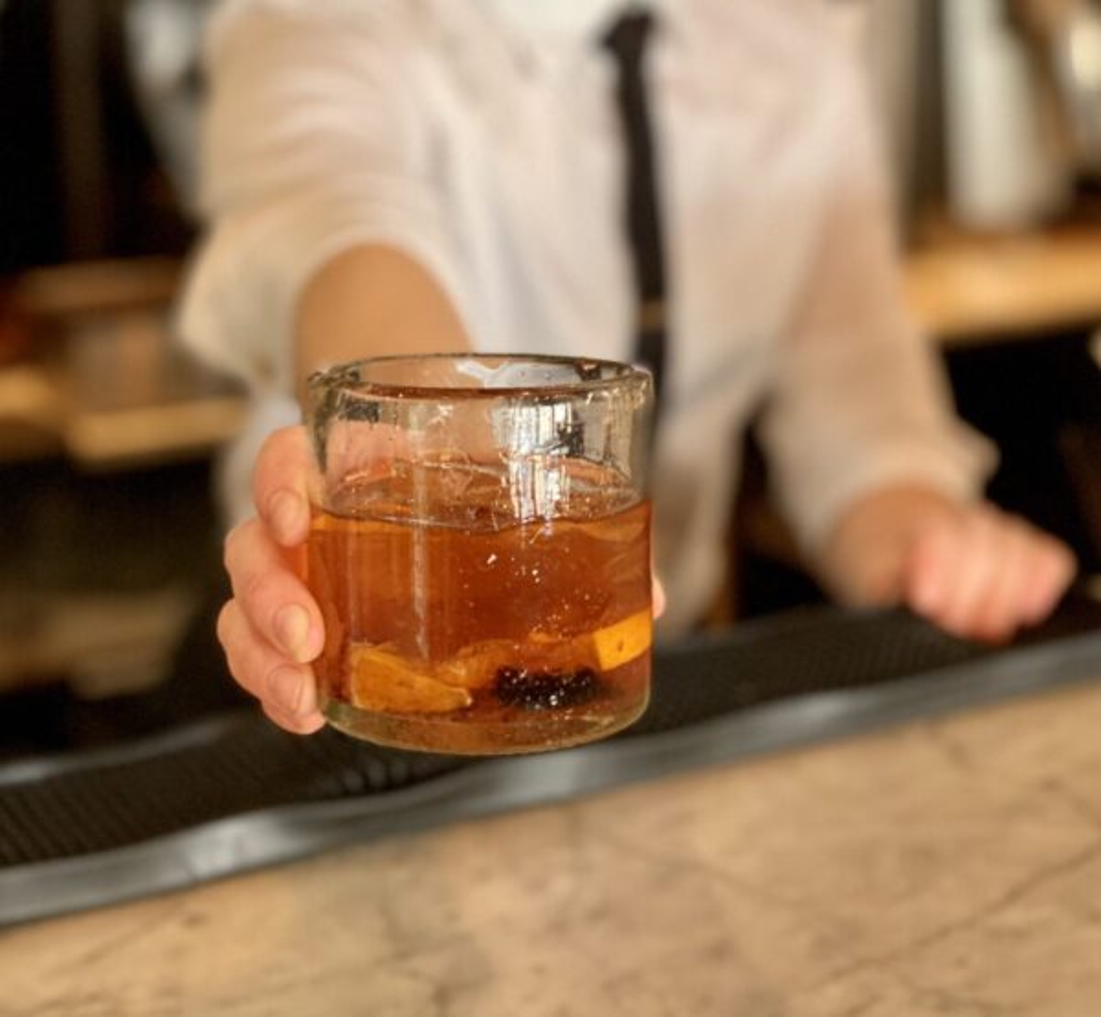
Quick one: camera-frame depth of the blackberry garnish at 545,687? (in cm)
62.0cm
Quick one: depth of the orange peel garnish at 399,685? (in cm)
62.4cm
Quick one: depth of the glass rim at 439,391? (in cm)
61.0cm
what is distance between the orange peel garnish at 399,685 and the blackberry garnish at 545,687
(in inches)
1.4in
